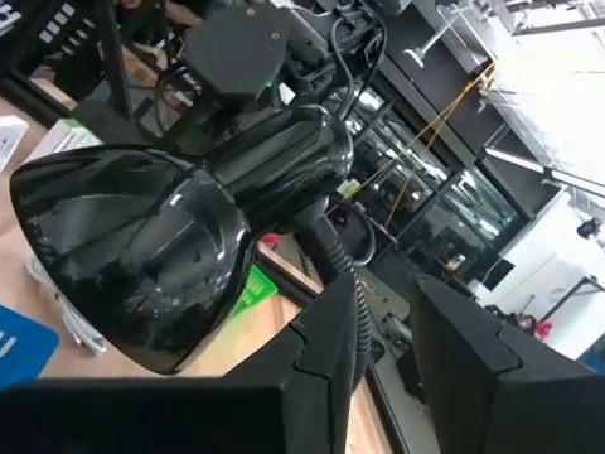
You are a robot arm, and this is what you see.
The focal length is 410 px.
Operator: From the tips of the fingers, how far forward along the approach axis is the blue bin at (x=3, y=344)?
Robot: 10.5 centimeters
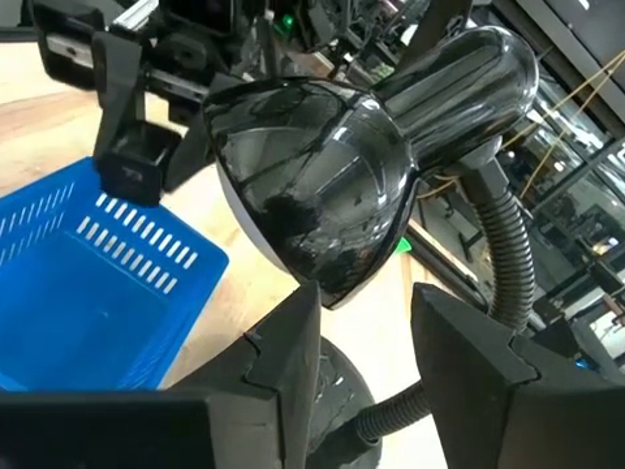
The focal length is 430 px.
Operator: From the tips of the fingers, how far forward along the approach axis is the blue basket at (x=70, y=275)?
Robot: 14.5 centimeters
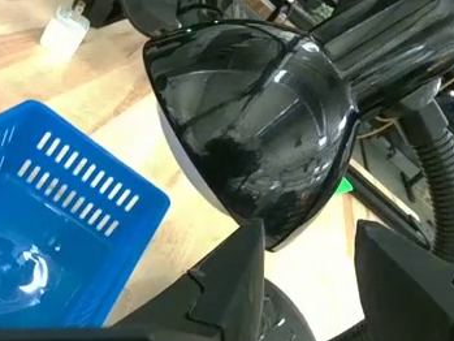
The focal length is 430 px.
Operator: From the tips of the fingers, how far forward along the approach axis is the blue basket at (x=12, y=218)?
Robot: 14.3 centimeters
